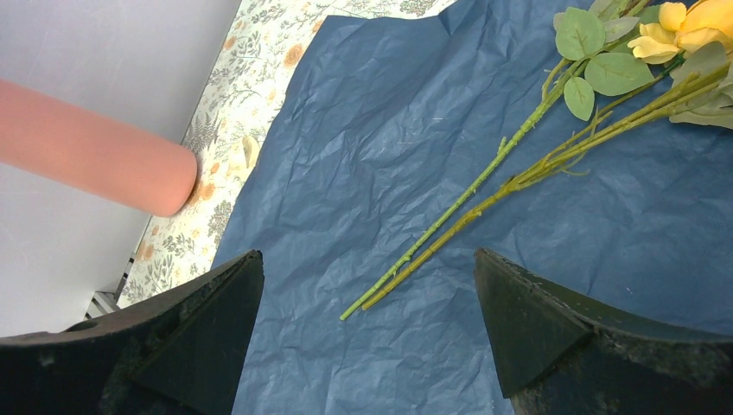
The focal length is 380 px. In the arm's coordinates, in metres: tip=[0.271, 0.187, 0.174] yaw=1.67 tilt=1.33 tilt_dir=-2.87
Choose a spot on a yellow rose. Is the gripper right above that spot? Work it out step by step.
Yellow rose: at (693, 26)
Where the gripper would land: (500, 307)
Error right in the picture ≈ 0.149 m
Error up in the picture ≈ 0.151 m
Picture right, in the arm's axes = (cos(yaw), sin(yaw)) = (cos(1.67), sin(1.67)) = (-0.099, 0.995)
Picture up, in the arm's axes = (-sin(yaw), cos(yaw)) = (-0.995, -0.099)
Move = error right × picture right + error up × picture up = 0.149 × (-0.099, 0.995) + 0.151 × (-0.995, -0.099) = (-0.165, 0.133) m
New position = tip + move = (0.271, 0.187) + (-0.165, 0.133) = (0.106, 0.320) m
Length of the move = √((-0.165)² + 0.133²) = 0.212 m
Lined up (within 0.02 m)? 0.212 ≥ 0.02, so no
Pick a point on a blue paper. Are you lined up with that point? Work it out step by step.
Blue paper: at (413, 90)
Where the gripper would land: (500, 307)
Error right in the picture ≈ -0.053 m
Error up in the picture ≈ 0.214 m
Picture right, in the arm's axes = (cos(yaw), sin(yaw)) = (cos(1.67), sin(1.67)) = (-0.099, 0.995)
Picture up, in the arm's axes = (-sin(yaw), cos(yaw)) = (-0.995, -0.099)
Move = error right × picture right + error up × picture up = -0.053 × (-0.099, 0.995) + 0.214 × (-0.995, -0.099) = (-0.208, -0.074) m
New position = tip + move = (0.271, 0.187) + (-0.208, -0.074) = (0.063, 0.113) m
Length of the move = √((-0.208)² + (-0.074)²) = 0.221 m
Lined up (within 0.02 m)? 0.221 ≥ 0.02, so no
